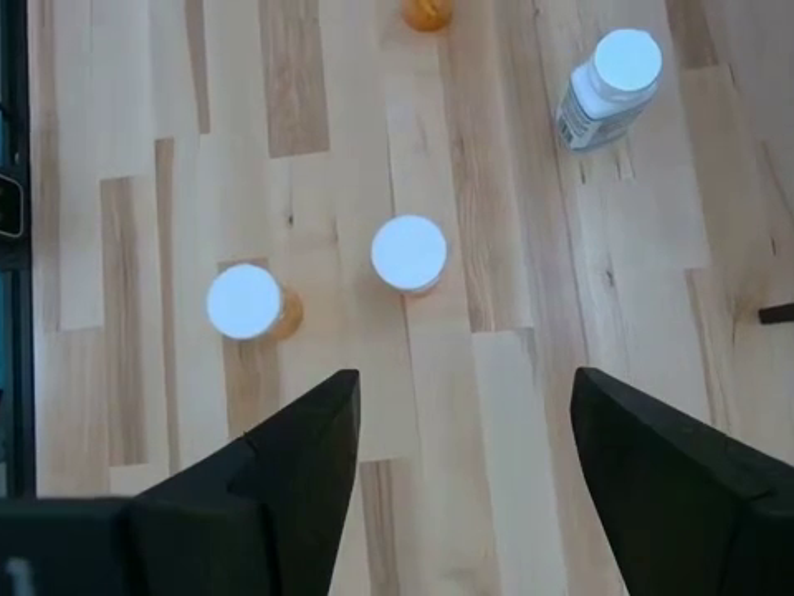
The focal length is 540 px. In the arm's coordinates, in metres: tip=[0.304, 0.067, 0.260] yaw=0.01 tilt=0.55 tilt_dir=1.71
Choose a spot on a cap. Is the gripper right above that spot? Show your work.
Cap: pixel (243, 298)
Going straight down, the gripper lands at: (464, 401)
Gap right in the image ≈ -0.130 m
Gap up in the image ≈ 0.060 m
Image right, in the arm's axes = (cos(yaw), sin(yaw)) = (cos(0.01), sin(0.01)) = (1.000, 0.010)
Image up, in the arm's axes = (-sin(yaw), cos(yaw)) = (-0.010, 1.000)
Move = gap right × image right + gap up × image up = -0.130 × (1.000, 0.010) + 0.060 × (-0.010, 1.000) = (-0.131, 0.059) m
New position = tip + move = (0.304, 0.067) + (-0.131, 0.059) = (0.173, 0.126) m
Length of the move = √((-0.131)² + 0.059²) = 0.144 m
Lined up (within 0.02 m)? 0.144 ≥ 0.02, so no
